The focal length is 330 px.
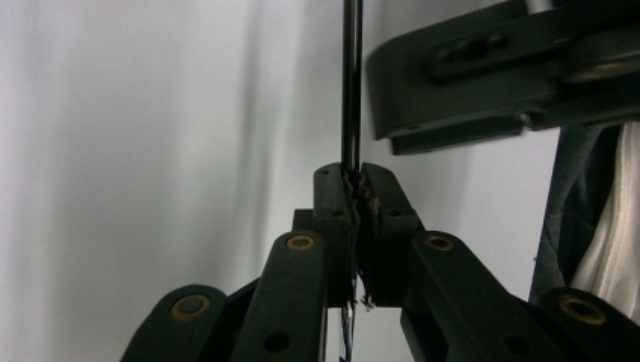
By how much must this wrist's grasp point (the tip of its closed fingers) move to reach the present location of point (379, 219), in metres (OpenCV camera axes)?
(0.003, 0.002, -0.038)

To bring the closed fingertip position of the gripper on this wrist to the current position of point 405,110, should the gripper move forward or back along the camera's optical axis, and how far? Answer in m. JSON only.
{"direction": "back", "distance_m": 0.031}

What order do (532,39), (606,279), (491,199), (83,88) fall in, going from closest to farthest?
(532,39), (83,88), (491,199), (606,279)

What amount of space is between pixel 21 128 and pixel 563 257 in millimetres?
345

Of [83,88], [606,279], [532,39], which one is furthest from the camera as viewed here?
[606,279]

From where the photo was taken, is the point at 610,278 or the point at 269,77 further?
the point at 610,278

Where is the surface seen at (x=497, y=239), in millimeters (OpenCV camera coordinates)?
(117, 38, 212)

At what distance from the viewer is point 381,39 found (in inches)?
7.25

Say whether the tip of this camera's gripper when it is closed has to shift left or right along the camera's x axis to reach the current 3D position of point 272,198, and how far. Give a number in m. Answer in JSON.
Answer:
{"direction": "left", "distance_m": 0.037}

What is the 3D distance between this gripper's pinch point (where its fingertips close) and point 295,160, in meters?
0.079

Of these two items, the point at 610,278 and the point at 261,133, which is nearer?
the point at 261,133

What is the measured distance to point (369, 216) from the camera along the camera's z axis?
80mm

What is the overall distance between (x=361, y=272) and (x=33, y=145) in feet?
0.588

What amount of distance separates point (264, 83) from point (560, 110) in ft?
0.438

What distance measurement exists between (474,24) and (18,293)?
0.778 feet

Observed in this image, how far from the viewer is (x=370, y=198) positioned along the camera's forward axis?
0.082 meters

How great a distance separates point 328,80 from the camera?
0.600 feet

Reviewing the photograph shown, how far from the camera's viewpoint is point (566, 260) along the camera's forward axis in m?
0.236

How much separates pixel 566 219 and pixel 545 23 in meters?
0.215

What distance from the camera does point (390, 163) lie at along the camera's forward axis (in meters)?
0.194

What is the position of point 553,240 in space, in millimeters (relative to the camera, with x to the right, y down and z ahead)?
(168, 43, 231)

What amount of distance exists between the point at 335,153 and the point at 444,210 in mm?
78

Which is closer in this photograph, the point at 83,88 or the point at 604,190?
the point at 83,88

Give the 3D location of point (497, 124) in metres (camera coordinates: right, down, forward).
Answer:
(0.054, -0.017, 0.098)

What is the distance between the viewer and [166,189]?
0.578 feet

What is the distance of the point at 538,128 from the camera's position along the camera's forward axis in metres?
0.104

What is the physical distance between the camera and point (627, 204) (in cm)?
22.9
